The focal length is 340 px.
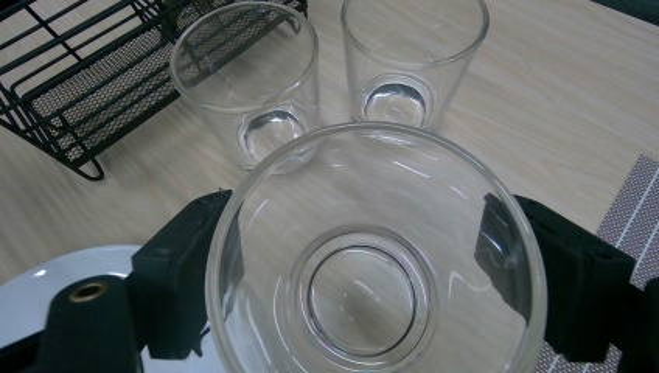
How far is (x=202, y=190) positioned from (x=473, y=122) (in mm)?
195

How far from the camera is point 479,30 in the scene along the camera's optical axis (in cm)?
16.7

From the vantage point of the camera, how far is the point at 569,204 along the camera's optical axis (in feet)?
0.69

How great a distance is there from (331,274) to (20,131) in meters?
0.20

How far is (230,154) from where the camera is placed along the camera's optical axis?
217 millimetres

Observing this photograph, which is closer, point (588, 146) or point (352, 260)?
point (352, 260)

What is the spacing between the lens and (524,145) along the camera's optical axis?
0.753ft

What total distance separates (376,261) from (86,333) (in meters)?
0.09

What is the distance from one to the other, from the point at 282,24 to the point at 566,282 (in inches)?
6.90

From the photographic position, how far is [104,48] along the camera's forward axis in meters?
0.24

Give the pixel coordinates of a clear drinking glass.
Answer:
[373, 257]

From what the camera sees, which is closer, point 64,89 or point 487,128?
point 487,128

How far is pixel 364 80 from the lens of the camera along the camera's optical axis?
18.4cm

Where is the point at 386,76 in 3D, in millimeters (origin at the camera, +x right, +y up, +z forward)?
(29, 55, 170)

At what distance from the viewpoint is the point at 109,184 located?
235 millimetres

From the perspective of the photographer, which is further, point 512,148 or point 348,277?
point 512,148

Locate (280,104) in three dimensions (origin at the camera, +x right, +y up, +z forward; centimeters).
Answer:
(-2.2, 3.8, 15.6)

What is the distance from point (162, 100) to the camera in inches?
8.75
